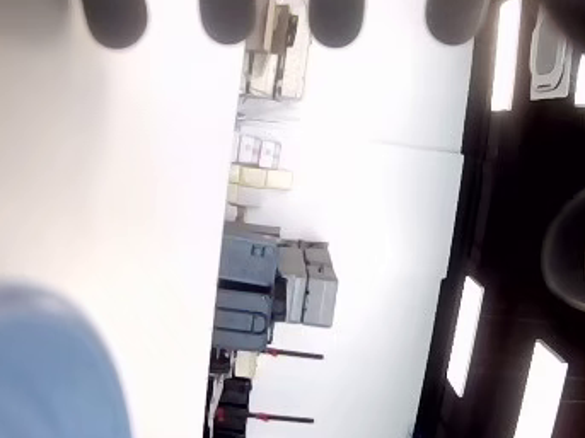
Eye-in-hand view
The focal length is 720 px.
Operator: how about point (367, 145), is it farther than 7 feet from the camera
(Y/N)
Robot: Y.
Operator: I'd like to know how much farther point (401, 92) is than point (249, 254) from where the camera is. I need it in feet. Number only.
Robot: 1.8
Operator: What is the distance between the camera and point (382, 293)? I need it in feet. Number only.
Robot: 13.1
Operator: what's the real distance point (321, 207) to point (401, 92)
I need it in feet. Number only.
Robot: 2.5
